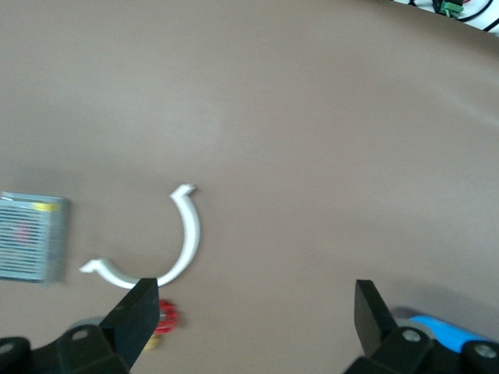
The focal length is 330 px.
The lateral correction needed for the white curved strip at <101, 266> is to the left.
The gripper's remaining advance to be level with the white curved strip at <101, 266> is 31 cm.
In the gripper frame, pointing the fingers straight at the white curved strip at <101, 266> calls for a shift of 24 cm left and 10 cm down.
